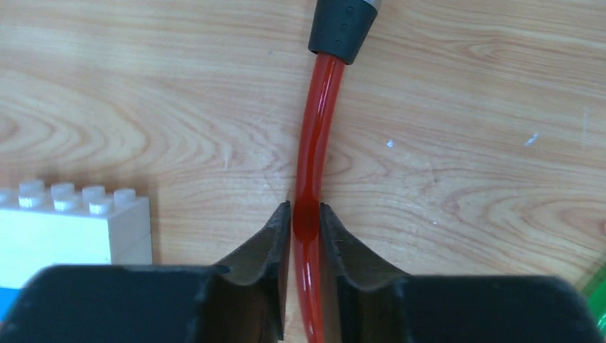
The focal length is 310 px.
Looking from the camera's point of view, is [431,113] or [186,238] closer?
[431,113]

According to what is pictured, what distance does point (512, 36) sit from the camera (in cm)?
13.1

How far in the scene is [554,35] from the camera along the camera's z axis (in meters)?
0.130

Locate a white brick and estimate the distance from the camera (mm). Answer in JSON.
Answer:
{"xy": [71, 229], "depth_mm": 130}

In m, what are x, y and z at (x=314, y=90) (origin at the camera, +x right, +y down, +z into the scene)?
(0.003, -0.034, 0.126)

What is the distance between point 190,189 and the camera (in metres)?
0.156

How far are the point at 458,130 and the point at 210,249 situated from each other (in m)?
0.136

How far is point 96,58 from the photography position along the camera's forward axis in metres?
0.145

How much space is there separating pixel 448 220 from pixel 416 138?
44mm

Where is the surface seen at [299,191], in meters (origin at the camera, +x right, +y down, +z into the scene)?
(-0.004, 0.007, 0.138)

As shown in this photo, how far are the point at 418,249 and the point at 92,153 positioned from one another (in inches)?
6.77

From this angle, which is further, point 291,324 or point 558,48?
point 291,324

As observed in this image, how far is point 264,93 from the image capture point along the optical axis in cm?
14.3

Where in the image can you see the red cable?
(314, 143)

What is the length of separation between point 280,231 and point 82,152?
120 mm

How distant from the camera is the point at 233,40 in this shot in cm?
13.9

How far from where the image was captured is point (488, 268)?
0.156 m

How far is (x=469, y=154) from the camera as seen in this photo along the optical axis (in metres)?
0.144
